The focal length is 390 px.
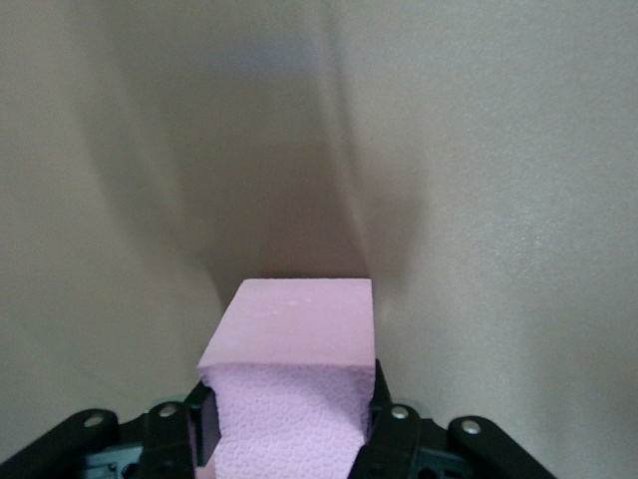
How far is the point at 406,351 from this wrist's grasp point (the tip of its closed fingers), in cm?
5.4

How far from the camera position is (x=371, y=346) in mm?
125

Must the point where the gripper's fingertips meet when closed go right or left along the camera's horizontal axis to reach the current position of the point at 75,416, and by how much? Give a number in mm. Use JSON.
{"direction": "left", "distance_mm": 60}

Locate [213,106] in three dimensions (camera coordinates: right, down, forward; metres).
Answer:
(-0.044, -0.056, 0.158)

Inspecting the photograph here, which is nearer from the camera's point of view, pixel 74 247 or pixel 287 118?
pixel 287 118

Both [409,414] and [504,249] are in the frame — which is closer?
[409,414]

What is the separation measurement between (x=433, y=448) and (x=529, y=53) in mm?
130

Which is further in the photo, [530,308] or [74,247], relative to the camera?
[74,247]

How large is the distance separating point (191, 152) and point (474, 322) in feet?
0.473

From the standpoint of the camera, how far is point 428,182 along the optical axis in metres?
0.152

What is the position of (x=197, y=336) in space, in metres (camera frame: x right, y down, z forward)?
(-0.066, 0.049, 0.203)

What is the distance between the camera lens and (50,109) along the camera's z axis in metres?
0.172

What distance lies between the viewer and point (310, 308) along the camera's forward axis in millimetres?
147

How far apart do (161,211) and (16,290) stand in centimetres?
11.3

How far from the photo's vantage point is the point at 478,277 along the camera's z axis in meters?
0.162

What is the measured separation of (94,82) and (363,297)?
0.146m

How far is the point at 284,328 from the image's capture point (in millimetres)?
135

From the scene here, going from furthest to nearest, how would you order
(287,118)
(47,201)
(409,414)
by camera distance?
(47,201) > (287,118) > (409,414)

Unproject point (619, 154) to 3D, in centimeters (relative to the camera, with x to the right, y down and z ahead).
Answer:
(10.6, -3.2, 13.6)

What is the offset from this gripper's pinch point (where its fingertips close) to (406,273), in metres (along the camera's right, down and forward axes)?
(0.047, -0.049, 0.004)

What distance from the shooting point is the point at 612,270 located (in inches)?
5.93

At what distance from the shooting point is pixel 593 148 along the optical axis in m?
0.137

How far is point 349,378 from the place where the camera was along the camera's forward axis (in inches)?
4.66

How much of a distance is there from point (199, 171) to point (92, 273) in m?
0.089

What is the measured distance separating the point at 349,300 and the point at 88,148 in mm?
137

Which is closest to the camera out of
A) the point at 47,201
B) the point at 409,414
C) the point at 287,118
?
the point at 409,414

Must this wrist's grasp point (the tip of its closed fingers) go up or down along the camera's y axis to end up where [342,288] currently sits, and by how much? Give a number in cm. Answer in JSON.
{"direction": "up", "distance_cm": 4.3}
